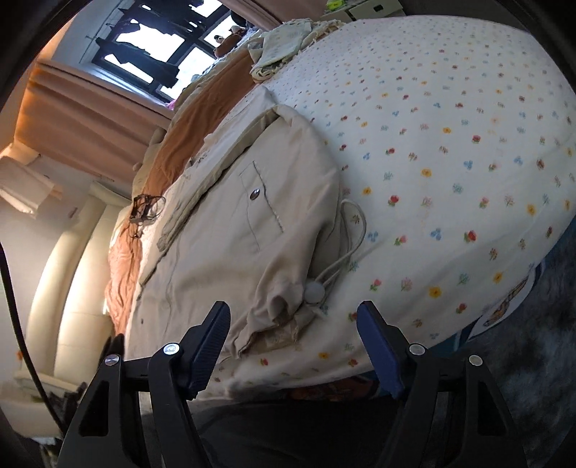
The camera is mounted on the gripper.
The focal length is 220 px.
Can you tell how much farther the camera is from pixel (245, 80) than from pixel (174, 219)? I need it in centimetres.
25 centimeters.
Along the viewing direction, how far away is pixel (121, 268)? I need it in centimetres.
94 centimeters.
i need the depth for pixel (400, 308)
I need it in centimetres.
12 centimeters.
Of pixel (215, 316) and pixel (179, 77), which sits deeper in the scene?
Pixel (179, 77).
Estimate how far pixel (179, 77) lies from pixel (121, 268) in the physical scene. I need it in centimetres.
198 centimeters.
